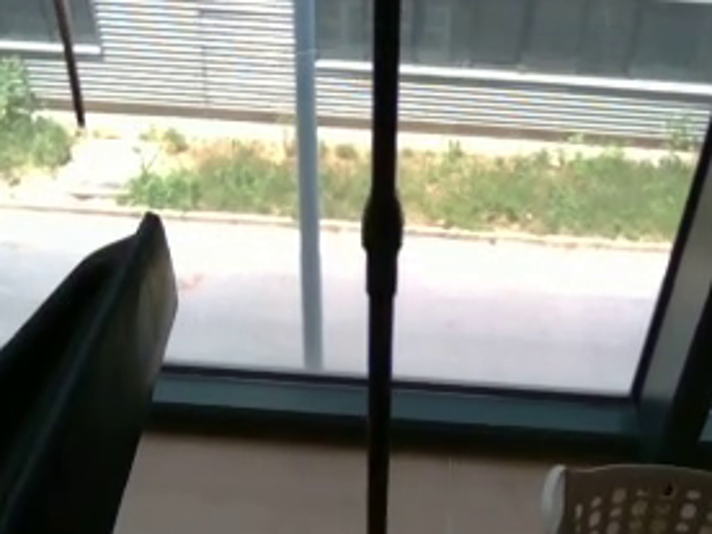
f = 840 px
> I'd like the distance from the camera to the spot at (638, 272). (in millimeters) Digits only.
1099
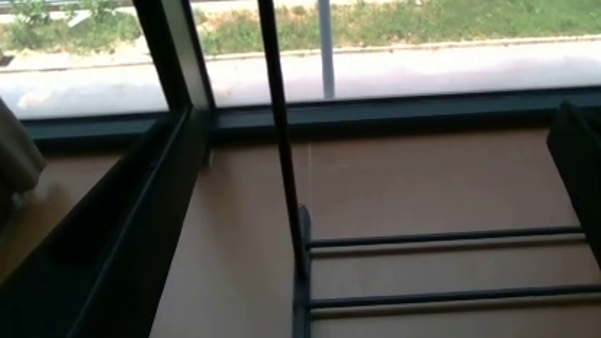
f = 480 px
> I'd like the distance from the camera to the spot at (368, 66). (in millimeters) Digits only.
1399
